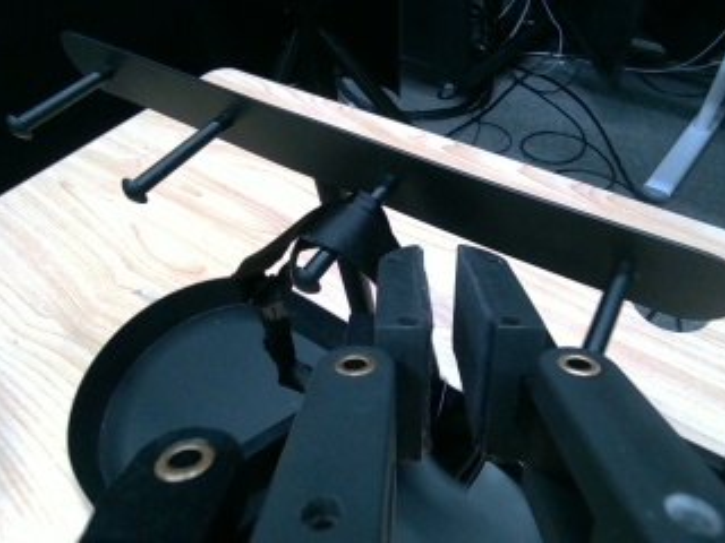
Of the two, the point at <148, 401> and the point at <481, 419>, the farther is the point at <148, 401>.
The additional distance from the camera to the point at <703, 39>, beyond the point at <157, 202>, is 101 centimeters.
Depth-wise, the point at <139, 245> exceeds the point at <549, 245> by 29 centimeters.
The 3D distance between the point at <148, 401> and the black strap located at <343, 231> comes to 24 centimeters.
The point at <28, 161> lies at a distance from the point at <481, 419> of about 111 centimeters.
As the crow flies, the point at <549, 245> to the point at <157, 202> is 40 centimeters.
